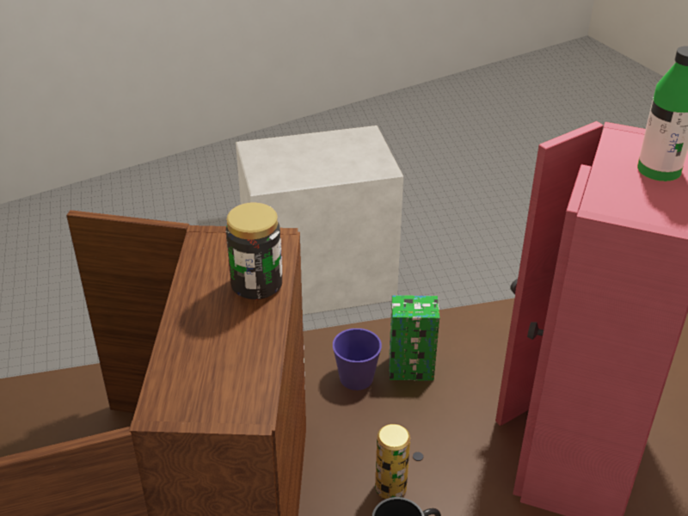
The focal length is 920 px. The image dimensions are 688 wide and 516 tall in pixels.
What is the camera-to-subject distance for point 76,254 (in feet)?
4.751

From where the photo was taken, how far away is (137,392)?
1.629 metres

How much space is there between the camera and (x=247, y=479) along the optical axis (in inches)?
43.83

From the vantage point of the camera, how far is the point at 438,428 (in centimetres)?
164.4

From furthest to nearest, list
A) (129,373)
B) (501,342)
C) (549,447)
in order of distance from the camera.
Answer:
(501,342) → (129,373) → (549,447)

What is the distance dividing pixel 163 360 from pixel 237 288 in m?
0.147

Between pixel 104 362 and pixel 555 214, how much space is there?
803 mm

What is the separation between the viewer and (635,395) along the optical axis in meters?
1.297

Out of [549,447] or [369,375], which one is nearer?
[549,447]

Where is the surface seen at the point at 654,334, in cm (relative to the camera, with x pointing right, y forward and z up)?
(41.4, 122.3, -10.1)

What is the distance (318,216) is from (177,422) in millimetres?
1892

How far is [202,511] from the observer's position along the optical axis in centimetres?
115.6

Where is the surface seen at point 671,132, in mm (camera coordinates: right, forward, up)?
(419, 1178, 160)

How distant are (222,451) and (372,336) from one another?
2.186ft

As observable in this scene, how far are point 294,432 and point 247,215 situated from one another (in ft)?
1.182

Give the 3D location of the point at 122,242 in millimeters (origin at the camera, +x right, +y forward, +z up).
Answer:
(-341, 1415, 24)

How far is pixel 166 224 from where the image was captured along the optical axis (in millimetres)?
1382

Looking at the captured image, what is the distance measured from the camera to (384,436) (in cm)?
145.6

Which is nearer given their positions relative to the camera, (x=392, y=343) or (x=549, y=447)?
(x=549, y=447)

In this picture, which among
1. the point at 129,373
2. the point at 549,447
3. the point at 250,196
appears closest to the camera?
the point at 549,447

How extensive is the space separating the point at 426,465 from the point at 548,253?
16.94 inches

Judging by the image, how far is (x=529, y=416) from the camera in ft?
4.623
